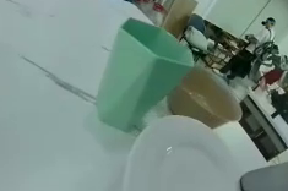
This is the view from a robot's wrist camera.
length the green cup seen at <141, 73> please
Give it in cm. Number only.
10.6

What's the spatial distance between the green cup seen at <141, 73> and the tan bowl seen at <210, 98> in cm? Number only.
18.9

For my lab report, what is the width of the green cup seen at <141, 73> in cm? Number only.
5.8

Need the farther of the green cup seen at <141, 73> and the tan bowl seen at <210, 98> from the camera.
tan bowl

